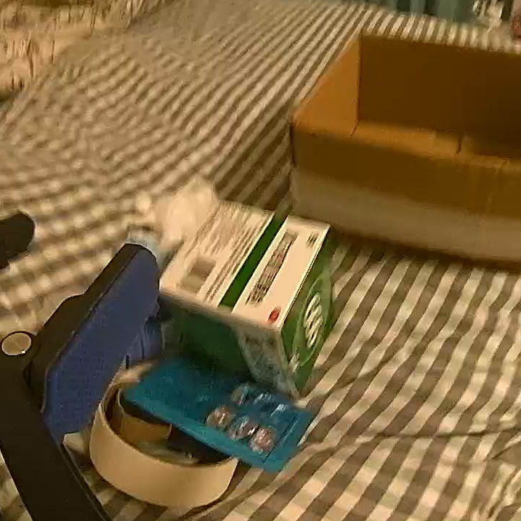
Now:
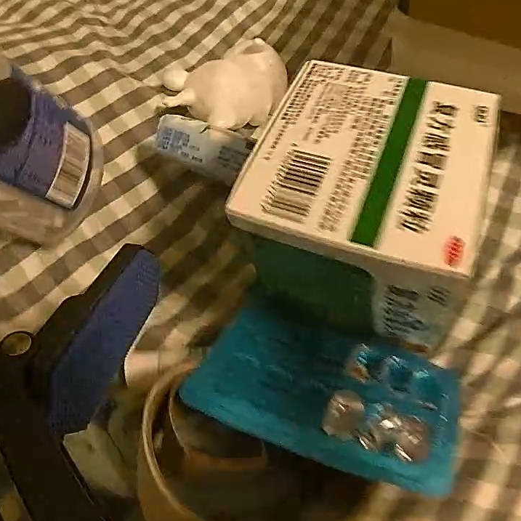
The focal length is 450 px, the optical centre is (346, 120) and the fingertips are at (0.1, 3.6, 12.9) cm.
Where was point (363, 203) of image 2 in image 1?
[230, 287]
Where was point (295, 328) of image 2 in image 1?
[202, 368]
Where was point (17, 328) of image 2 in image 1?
[18, 329]
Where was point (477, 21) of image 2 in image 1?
[342, 173]
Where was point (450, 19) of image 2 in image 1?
[324, 173]
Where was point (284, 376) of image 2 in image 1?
[190, 393]
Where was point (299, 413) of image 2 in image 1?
[195, 413]
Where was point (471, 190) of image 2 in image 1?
[295, 283]
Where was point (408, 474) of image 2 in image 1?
[255, 457]
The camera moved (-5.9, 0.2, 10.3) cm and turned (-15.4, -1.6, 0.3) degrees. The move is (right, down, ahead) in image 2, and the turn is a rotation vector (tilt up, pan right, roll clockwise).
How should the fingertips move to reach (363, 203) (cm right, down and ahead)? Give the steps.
In image 1: (230, 287)
Lens distortion: too large to triangulate
Depth by eye: about 13.3 cm
Right of the camera = (x - centre x) * depth / focal length = (363 - 346) * 13.3 / 450 = 0.5 cm
Down from the camera = (y - centre y) * depth / focal length = (203 - 120) * 13.3 / 450 = 2.5 cm
From the fingertips = (right, down, depth) - fingertips = (0.5, 2.5, 13.3) - (0.1, 3.6, 12.9) = (0.4, -1.1, 0.4) cm
Would closing now pinch that exact spot? maybe
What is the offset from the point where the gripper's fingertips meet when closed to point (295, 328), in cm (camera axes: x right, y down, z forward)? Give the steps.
In image 1: (202, 368)
Lens distortion: too large to triangulate
Depth by eye: about 16.5 cm
Right of the camera: about -2.0 cm
Down from the camera: about 8.3 cm
From the fingertips = (right, down, depth) - fingertips = (-2.0, 8.3, 16.5) - (0.1, 3.6, 12.9) = (-2.1, 4.7, 3.6) cm
Would closing now pinch that exact spot? no
